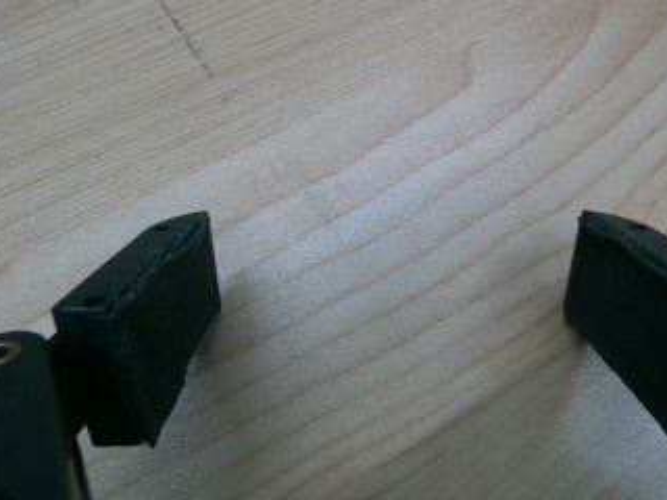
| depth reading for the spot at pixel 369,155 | 125 mm. |
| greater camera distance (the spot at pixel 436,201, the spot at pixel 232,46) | The spot at pixel 232,46. |
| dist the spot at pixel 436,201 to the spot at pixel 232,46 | 81 mm. |
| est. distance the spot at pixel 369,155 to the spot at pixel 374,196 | 13 mm. |
